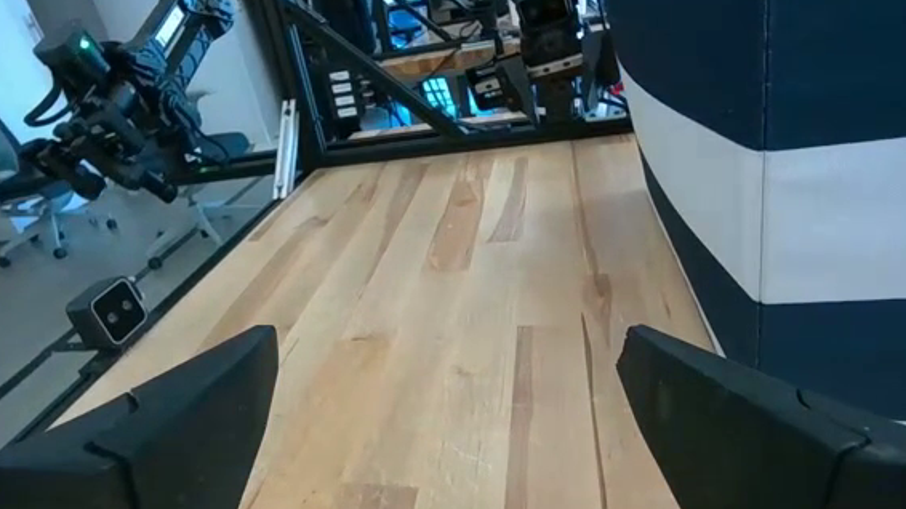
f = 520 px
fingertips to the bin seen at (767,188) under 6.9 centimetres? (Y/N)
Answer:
N
